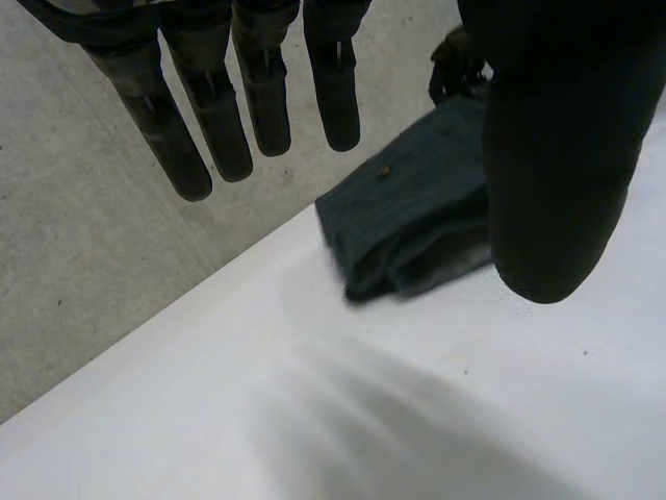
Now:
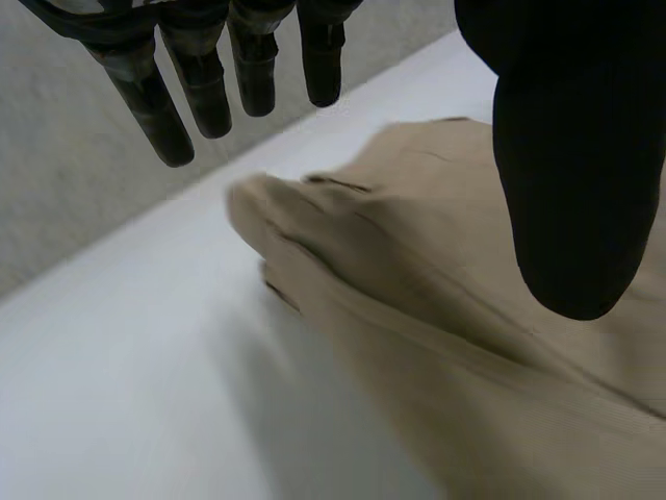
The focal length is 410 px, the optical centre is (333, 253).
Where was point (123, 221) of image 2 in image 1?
[116, 337]
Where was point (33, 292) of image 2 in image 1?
[29, 416]
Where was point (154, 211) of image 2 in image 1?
[145, 326]
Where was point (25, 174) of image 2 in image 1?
[27, 305]
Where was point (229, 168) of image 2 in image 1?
[213, 279]
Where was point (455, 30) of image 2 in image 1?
hidden
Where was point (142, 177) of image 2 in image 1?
[133, 295]
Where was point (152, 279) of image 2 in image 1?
[133, 404]
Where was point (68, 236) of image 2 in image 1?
[65, 357]
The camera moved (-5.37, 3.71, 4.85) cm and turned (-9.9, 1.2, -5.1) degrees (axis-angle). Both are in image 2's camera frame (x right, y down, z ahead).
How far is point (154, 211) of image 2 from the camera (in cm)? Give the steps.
In image 1: (145, 326)
Lens distortion: small
With the camera's turn undone = (145, 326) rotated by (9.9, -1.2, 5.1) degrees = (134, 238)
Parallax in y = 238 - 211 = 27 px
Pixels from centre = 238 - 253 = -15 px
Depth = (focal length × move down - pixels from centre × move ahead) / parallax = (410 × 3.71 - (-15) × 4.85) / 27 = (1521.1 - (-72.75)) / 27 = 1593.85 / 27 = 59.0 cm
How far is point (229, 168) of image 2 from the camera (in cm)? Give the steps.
In image 1: (213, 279)
Lens distortion: small
With the camera's turn undone = (213, 279) rotated by (9.9, -1.2, 5.1) degrees = (204, 197)
Parallax in y = 197 - 168 = 29 px
Pixels from centre = 197 - 253 = -56 px
Depth = (focal length × move down - pixels from centre × move ahead) / parallax = (410 × 3.71 - (-56) × 4.85) / 29 = (1521.1 - (-271.6)) / 29 = 1792.7 / 29 = 61.8 cm
